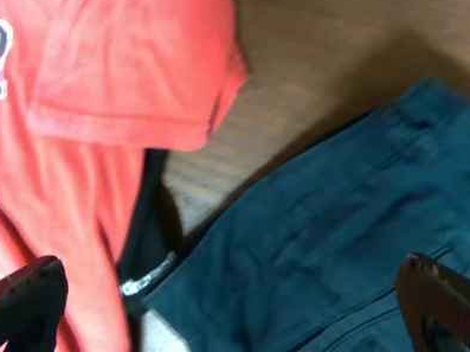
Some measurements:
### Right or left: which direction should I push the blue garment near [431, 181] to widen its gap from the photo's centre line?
right

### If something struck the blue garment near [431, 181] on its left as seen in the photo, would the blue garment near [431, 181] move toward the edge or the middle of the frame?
the edge

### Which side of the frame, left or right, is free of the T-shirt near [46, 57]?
right

